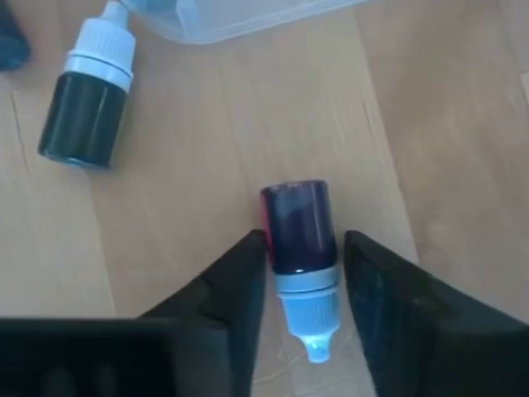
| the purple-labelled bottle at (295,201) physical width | 0.017 m. |
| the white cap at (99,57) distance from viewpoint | 0.097 m. |
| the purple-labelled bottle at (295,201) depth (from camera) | 0.098 m. |
